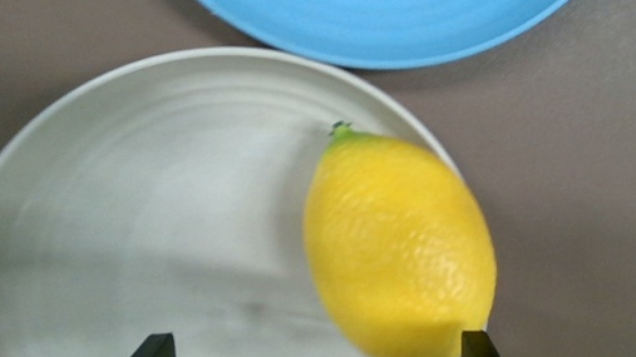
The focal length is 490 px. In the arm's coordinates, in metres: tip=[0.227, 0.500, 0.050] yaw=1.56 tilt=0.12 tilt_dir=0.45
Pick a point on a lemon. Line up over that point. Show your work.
Lemon: at (397, 238)
Going straight down, the gripper lands at: (319, 276)
Gap right in the picture ≈ 0.026 m
Gap up in the picture ≈ 0.036 m
Picture right, in the arm's axes = (cos(yaw), sin(yaw)) = (cos(1.56), sin(1.56)) = (0.011, 1.000)
Picture up, in the arm's axes = (-sin(yaw), cos(yaw)) = (-1.000, 0.011)
Move = gap right * picture right + gap up * picture up = 0.026 * (0.011, 1.000) + 0.036 * (-1.000, 0.011) = (-0.036, 0.026) m
Goal = tip + move = (0.227, 0.500) + (-0.036, 0.026) = (0.191, 0.526) m
Length of the move = sqrt((-0.036)^2 + 0.026^2) = 0.044 m
Lined up to begin with (within 0.02 m)? 0.044 >= 0.02, so no
